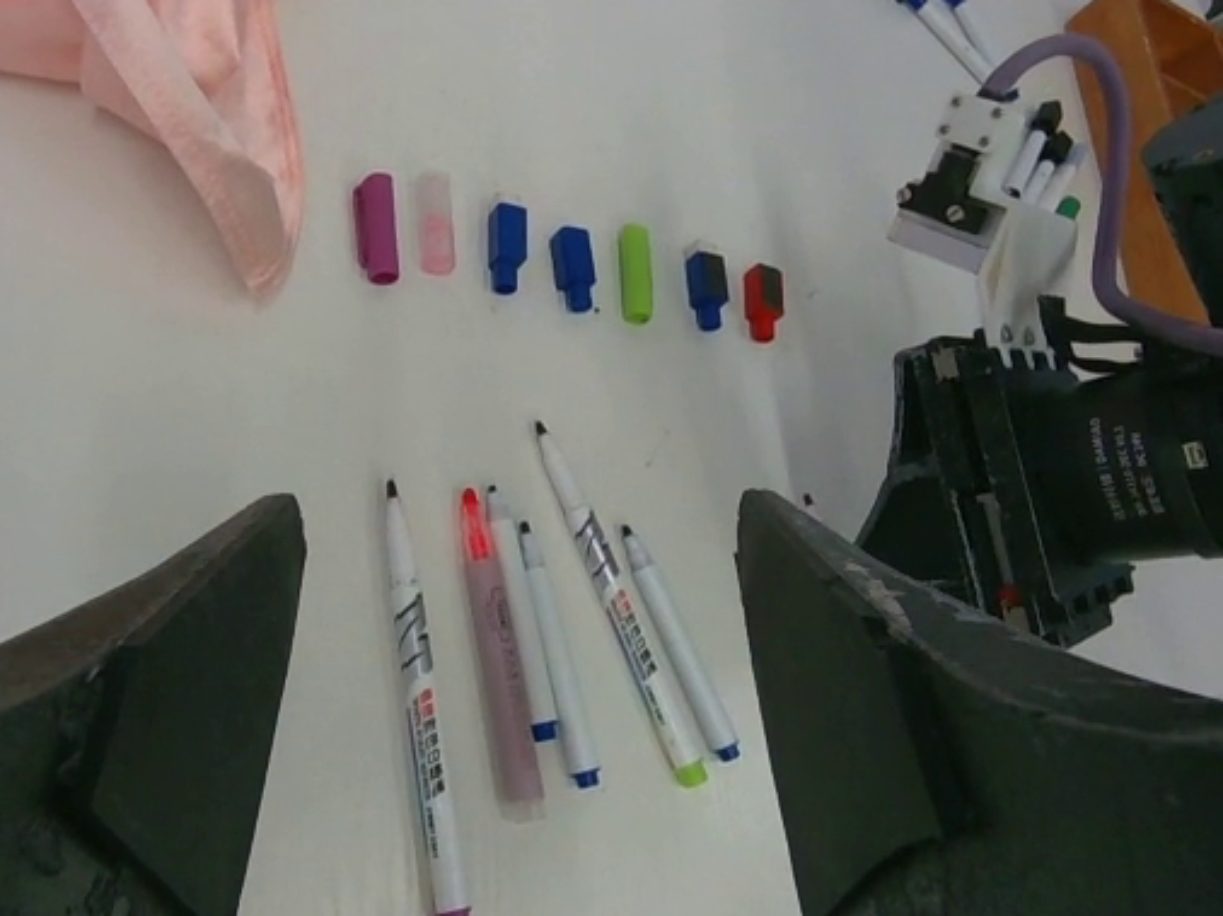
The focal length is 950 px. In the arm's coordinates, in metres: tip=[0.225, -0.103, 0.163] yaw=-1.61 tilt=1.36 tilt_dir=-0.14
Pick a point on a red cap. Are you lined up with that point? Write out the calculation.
Red cap: pixel (762, 283)
Going straight down, the gripper lands at: (294, 672)
Gap right in the image ≈ 0.179 m
Gap up in the image ≈ 0.173 m
Image right, in the arm's axes = (cos(yaw), sin(yaw)) = (cos(-1.61), sin(-1.61)) = (-0.039, -0.999)
Image up, in the arm's axes = (-sin(yaw), cos(yaw)) = (0.999, -0.039)
Move = gap right × image right + gap up × image up = 0.179 × (-0.039, -0.999) + 0.173 × (0.999, -0.039) = (0.166, -0.186) m
New position = tip + move = (0.225, -0.103) + (0.166, -0.186) = (0.391, -0.289) m
Distance to move = √(0.166² + (-0.186)²) = 0.249 m
Lined up (within 0.02 m)? 0.249 ≥ 0.02, so no
